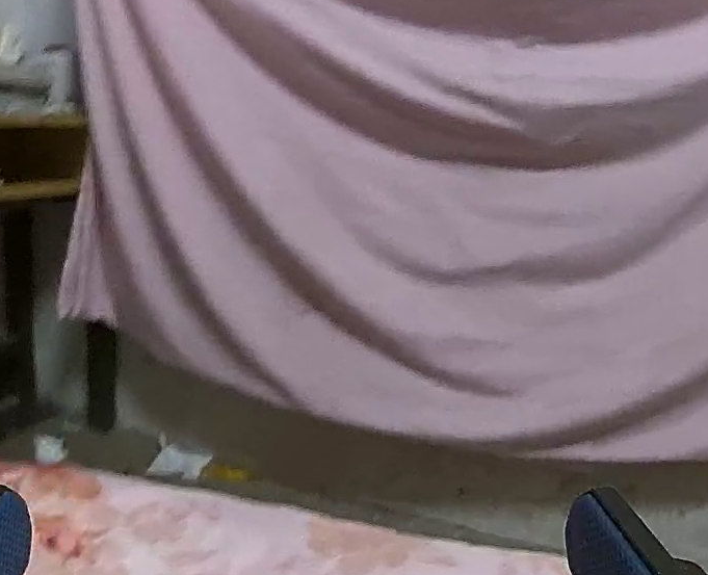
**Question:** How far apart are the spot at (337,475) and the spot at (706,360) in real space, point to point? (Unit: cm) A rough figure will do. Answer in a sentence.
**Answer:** The actual distance between the spot at (337,475) and the spot at (706,360) is close to 72 cm.

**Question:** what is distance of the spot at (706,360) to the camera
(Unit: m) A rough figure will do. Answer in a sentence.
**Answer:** The spot at (706,360) has a depth from the camera of 0.86 m.

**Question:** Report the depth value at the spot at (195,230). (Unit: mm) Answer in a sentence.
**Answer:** From the lens, the spot at (195,230) is about 1085 mm away.

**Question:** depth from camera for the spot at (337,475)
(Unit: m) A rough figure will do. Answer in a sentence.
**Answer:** Measured from the camera, the spot at (337,475) is 1.21 m away.

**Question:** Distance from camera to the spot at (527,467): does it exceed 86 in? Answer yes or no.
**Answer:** No

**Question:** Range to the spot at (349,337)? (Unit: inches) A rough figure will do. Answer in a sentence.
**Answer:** The estimated depth of the spot at (349,337) from the camera is 41 in.

